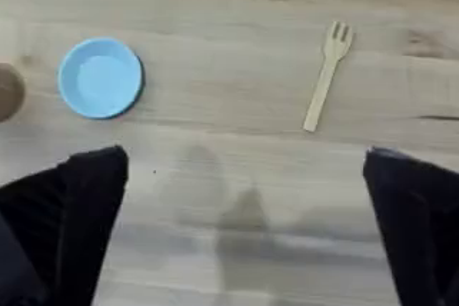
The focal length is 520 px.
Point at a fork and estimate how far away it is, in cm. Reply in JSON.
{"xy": [341, 36], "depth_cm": 50.3}
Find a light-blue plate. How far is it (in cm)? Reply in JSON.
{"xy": [99, 75], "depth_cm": 50.0}
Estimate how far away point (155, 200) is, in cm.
48.1
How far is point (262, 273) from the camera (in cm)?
46.7
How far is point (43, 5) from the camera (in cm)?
51.9
